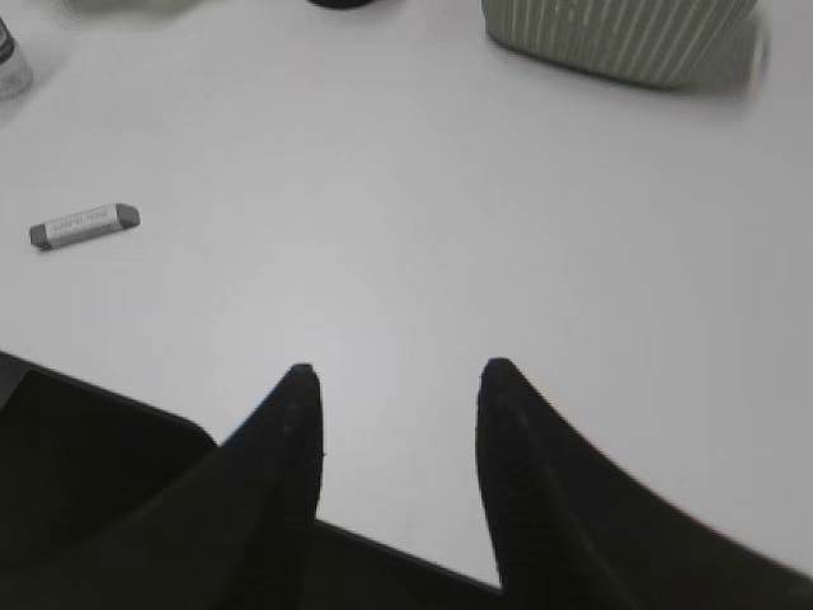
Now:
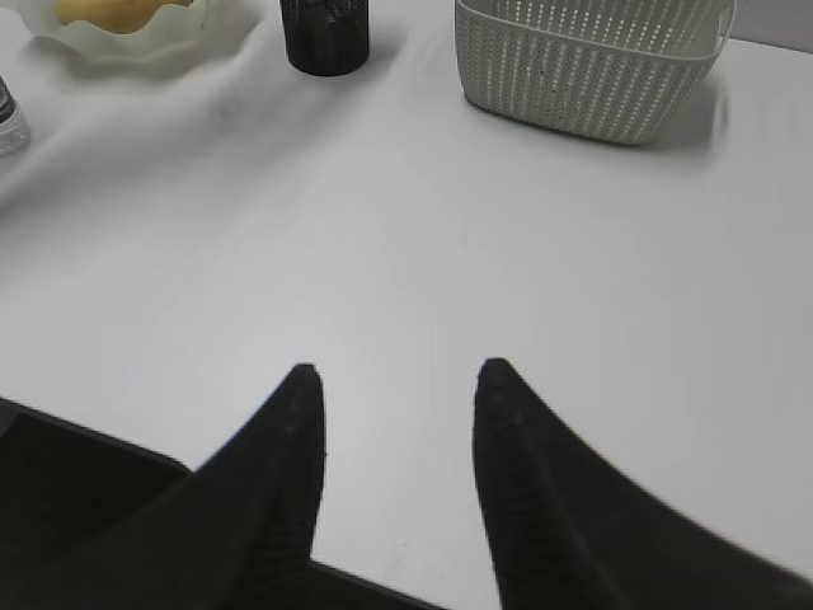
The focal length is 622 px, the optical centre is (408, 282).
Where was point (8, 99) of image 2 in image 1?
[7, 38]
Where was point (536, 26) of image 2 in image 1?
out of view
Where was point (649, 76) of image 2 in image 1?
[689, 12]
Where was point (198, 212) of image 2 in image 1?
[207, 160]
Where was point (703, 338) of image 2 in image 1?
[733, 297]
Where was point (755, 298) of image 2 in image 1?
[790, 254]
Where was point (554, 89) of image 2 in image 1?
[584, 25]
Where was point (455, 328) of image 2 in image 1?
[473, 284]
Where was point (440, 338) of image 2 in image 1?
[457, 295]
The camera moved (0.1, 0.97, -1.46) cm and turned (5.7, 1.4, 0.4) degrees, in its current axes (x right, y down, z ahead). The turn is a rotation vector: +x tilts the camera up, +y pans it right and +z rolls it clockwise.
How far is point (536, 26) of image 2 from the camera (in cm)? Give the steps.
In image 1: out of view, so can't triangulate
Estimated depth ≈ 58.3 cm
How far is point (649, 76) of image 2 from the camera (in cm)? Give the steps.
In image 1: (689, 12)
Lens distortion: small
Corrected for the turn = (689, 12) rotated by (-5.7, -1.4, -0.4) degrees = (659, 83)
Shift in x = 659 - 649 = 10 px
Pixels from centre = 659 - 408 = 251 px
Depth = (focal length * move right - pixels from centre * move ahead) / shift = (622 * 0.1 - 251 * (-1.46)) / 10 = (62.2 - (-366.46)) / 10 = 428.66 / 10 = 42.9 cm
